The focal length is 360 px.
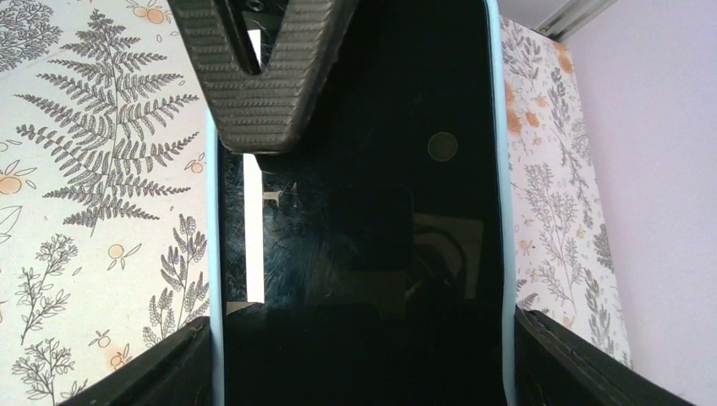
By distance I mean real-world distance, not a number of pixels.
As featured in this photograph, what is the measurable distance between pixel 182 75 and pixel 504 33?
1.293 feet

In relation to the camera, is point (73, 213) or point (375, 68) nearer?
point (375, 68)

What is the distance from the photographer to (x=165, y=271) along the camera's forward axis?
0.23 m

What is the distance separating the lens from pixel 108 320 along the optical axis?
0.21m

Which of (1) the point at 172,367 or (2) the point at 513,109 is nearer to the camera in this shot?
(1) the point at 172,367

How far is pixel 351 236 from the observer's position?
88 mm

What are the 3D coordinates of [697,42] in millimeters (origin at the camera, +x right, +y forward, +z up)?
(371, 397, 180)

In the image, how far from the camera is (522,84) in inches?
17.70

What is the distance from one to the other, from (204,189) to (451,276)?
21.2 cm

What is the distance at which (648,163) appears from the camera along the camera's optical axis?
418mm

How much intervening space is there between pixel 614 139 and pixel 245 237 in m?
0.52

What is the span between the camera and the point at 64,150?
0.735ft

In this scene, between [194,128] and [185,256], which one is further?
[194,128]

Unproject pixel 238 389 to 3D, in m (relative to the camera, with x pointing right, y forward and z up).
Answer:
(-0.029, 0.085, -0.043)

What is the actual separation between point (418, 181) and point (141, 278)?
20.6 cm

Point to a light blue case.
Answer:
(505, 211)

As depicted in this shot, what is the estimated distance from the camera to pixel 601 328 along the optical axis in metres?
0.38

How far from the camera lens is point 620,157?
17.65 inches

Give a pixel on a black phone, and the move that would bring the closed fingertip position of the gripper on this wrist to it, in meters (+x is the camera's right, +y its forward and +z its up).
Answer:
(372, 211), offset (0.001, -0.007, 0.033)
